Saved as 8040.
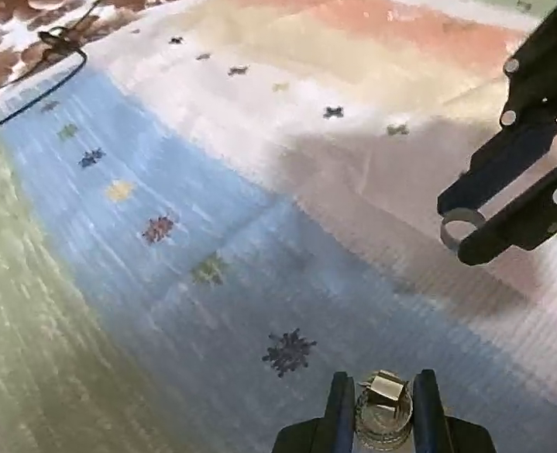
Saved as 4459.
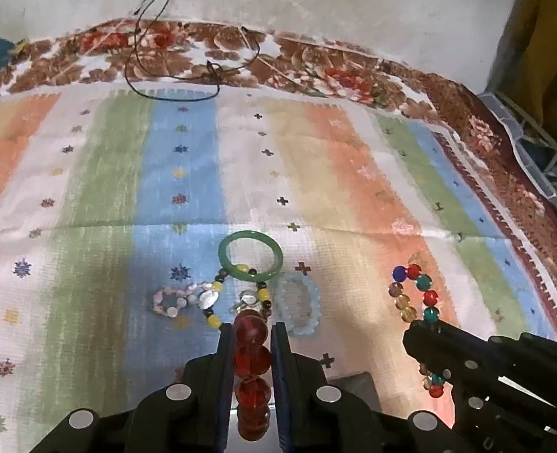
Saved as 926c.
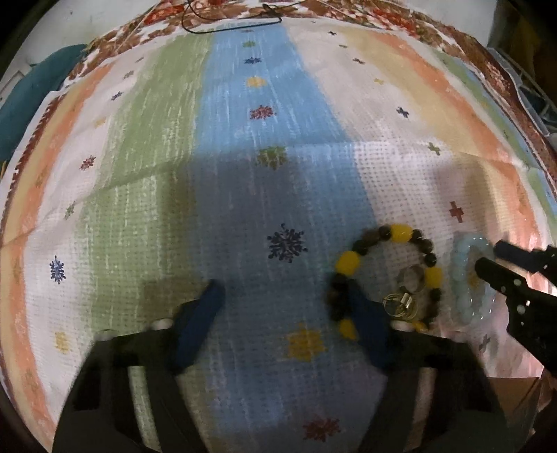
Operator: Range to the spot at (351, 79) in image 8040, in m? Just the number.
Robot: 0.349
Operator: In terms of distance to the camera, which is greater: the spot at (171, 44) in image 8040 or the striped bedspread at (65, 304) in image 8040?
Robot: spot at (171, 44) in image 8040
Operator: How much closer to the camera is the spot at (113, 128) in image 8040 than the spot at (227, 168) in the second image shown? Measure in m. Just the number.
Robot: 0.100
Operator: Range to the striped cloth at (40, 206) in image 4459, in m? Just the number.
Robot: 0.331
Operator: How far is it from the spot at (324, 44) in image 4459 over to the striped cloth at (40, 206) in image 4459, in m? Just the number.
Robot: 0.885
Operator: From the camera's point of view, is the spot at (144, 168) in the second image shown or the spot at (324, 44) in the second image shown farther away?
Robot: spot at (324, 44) in the second image shown
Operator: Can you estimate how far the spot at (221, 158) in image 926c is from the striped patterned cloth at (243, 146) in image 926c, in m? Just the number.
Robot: 0.018
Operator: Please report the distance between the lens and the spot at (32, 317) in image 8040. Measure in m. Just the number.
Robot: 0.240
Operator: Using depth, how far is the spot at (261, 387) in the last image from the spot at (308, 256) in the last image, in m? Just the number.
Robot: 0.078
